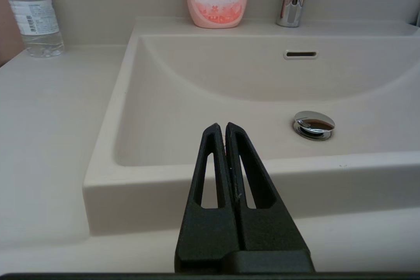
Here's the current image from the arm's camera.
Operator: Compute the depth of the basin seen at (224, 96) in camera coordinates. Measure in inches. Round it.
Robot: Estimated at 18 inches.
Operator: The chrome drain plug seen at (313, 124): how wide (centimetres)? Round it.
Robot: 6 centimetres or so.
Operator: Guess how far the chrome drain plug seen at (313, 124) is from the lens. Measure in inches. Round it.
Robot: Somewhere near 16 inches.
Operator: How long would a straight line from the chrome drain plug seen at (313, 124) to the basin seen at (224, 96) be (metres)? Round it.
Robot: The distance is about 0.16 metres.
